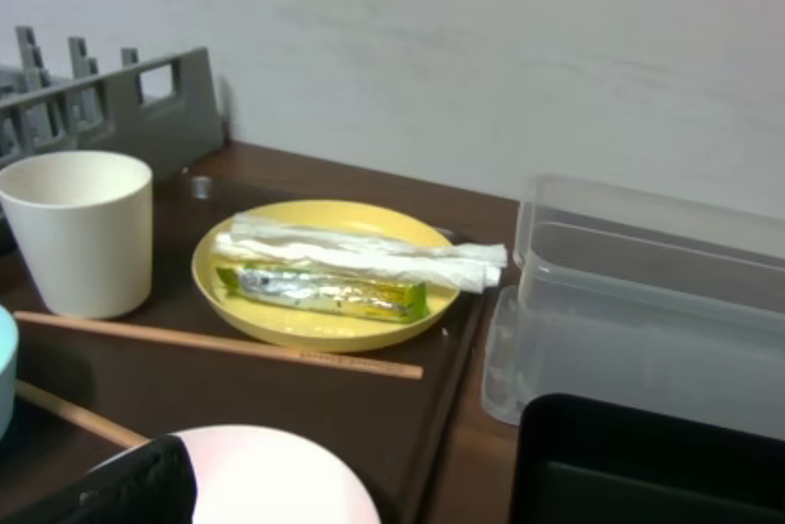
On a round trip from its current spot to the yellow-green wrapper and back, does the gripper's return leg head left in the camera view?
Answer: no
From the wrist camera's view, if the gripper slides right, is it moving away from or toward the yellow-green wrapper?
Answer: away from
